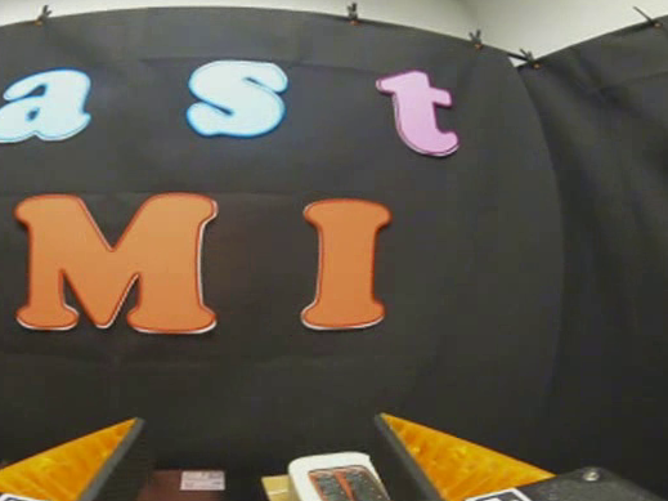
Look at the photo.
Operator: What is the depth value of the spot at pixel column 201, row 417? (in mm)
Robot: roughly 709 mm
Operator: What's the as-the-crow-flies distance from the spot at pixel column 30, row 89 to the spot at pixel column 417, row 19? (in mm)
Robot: roughly 2183 mm
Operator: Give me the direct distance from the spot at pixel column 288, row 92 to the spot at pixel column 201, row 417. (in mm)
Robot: roughly 799 mm
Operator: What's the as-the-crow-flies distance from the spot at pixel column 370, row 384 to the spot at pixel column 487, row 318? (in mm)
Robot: roughly 324 mm
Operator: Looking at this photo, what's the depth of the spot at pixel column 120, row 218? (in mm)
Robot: roughly 724 mm
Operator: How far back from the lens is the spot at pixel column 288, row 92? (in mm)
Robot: roughly 870 mm
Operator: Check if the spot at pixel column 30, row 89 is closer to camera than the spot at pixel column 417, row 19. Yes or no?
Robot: yes
